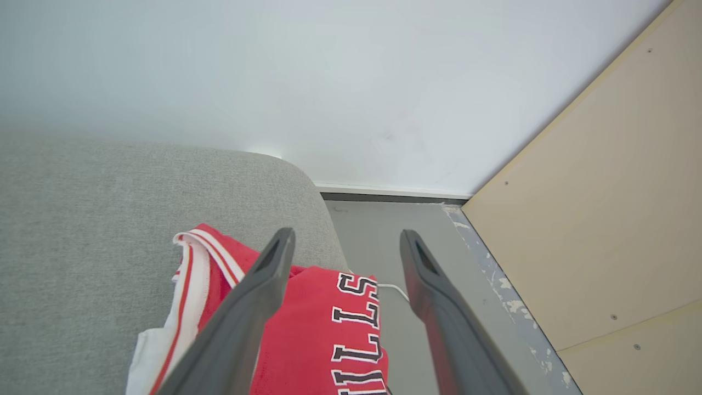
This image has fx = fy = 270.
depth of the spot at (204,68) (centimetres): 46
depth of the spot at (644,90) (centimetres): 65
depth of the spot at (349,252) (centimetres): 76
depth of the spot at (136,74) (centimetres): 44
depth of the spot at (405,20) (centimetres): 49
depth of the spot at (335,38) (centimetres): 48
